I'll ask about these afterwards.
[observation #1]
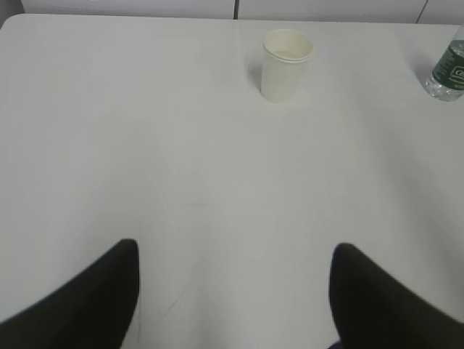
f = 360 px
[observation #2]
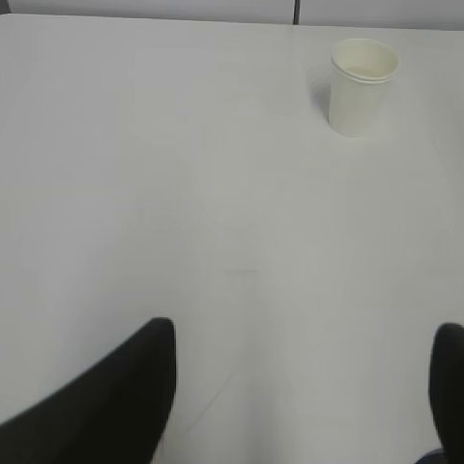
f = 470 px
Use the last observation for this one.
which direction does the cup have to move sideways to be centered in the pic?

left

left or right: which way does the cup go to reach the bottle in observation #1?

right

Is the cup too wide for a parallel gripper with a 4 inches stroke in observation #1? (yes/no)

No.

